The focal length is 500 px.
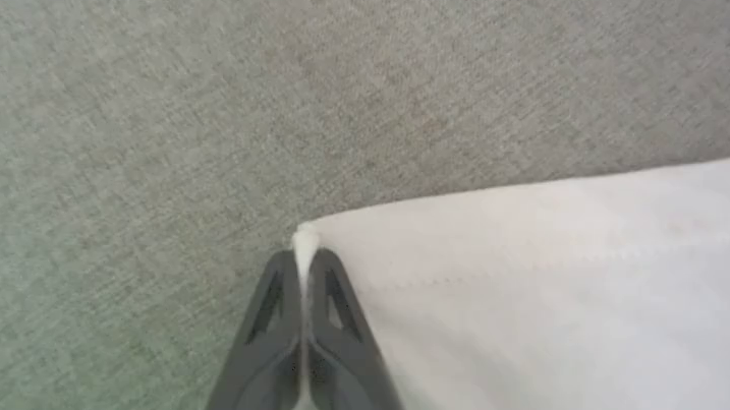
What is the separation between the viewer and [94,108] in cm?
10.8

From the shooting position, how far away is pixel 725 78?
0.431 feet

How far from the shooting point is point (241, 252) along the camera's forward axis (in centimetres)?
10.4

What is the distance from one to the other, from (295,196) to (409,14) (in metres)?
0.054

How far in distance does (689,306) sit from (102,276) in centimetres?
12.6

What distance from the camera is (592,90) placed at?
12.6 centimetres

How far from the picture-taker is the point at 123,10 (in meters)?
0.116

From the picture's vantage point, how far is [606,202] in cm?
11.8

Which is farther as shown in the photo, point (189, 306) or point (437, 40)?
point (437, 40)

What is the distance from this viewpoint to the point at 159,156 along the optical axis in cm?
10.7

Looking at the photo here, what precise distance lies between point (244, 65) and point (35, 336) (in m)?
0.072

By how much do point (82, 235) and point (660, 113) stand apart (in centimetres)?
13.6

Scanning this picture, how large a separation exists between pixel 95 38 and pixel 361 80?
0.210 ft

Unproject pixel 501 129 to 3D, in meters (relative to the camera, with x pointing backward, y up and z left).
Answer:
(-0.121, 0.018, -0.032)

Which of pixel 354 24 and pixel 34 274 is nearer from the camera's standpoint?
pixel 34 274

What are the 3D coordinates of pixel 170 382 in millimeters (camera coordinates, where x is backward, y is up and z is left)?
(-96, -35, 38)

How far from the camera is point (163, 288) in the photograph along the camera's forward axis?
100 millimetres

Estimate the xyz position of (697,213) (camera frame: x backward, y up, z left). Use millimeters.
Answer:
(-122, -2, -77)

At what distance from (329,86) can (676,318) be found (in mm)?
91

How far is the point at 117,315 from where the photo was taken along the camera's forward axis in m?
0.098

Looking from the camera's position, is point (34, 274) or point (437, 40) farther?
point (437, 40)
